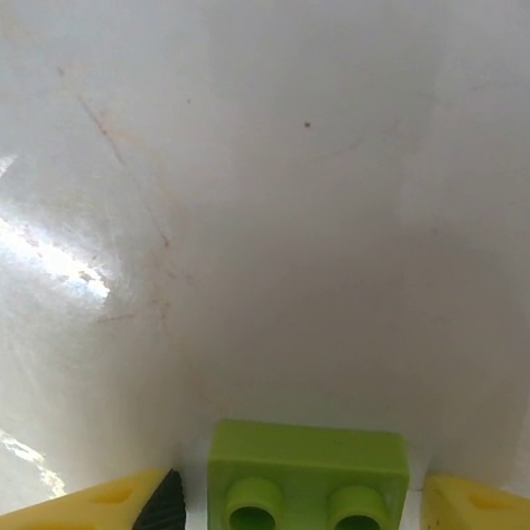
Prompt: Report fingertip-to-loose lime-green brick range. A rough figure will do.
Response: ~1 cm

